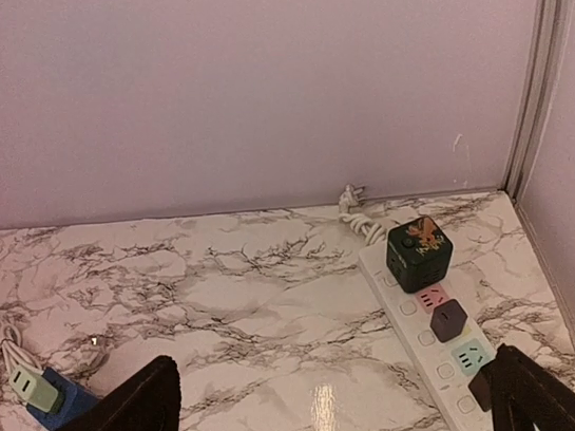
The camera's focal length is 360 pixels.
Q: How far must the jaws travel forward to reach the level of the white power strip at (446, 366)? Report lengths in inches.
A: 6.2 inches
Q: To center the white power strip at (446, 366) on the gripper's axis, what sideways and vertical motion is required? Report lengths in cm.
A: 11.9 centimeters right, then 21.1 centimeters down
